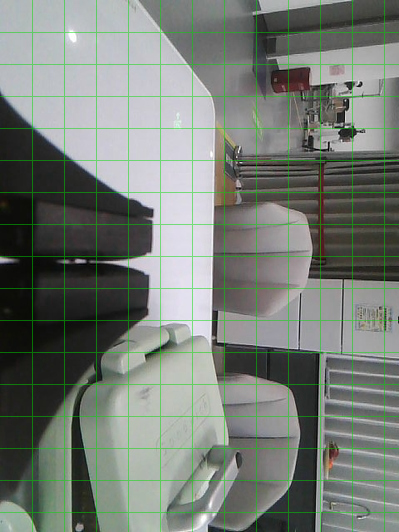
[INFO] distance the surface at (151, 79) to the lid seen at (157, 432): 0.49 m
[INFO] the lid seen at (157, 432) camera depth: 0.39 m
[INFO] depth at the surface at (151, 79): 0.60 m
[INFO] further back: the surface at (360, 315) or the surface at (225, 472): The surface at (360, 315)
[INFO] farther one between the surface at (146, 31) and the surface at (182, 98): The surface at (182, 98)
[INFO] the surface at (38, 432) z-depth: 0.07 m
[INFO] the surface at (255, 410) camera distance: 1.37 m
